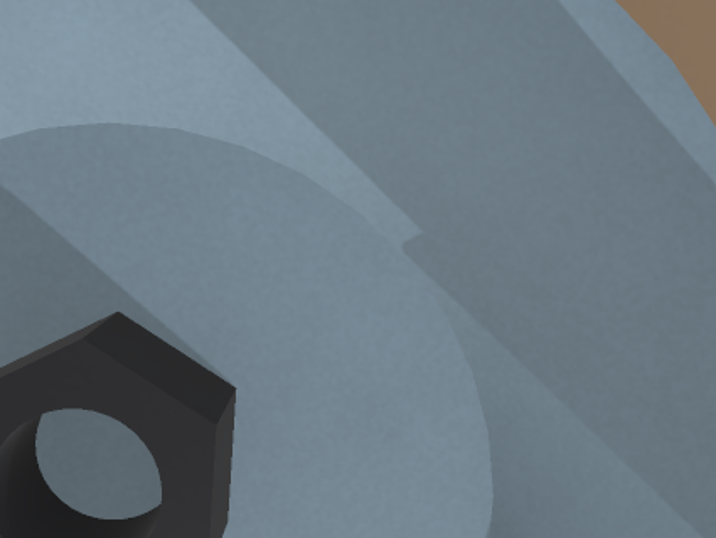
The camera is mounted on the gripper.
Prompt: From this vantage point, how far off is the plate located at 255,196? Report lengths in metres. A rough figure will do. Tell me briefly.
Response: Roughly 0.11 m.

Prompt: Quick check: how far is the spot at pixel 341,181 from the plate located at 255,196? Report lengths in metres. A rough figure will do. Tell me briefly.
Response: Roughly 0.01 m in a straight line.

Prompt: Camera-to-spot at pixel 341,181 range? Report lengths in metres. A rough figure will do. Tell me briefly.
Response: Maybe 0.11 m.

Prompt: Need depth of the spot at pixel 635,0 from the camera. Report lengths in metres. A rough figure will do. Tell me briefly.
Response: Somewhere near 0.11 m.

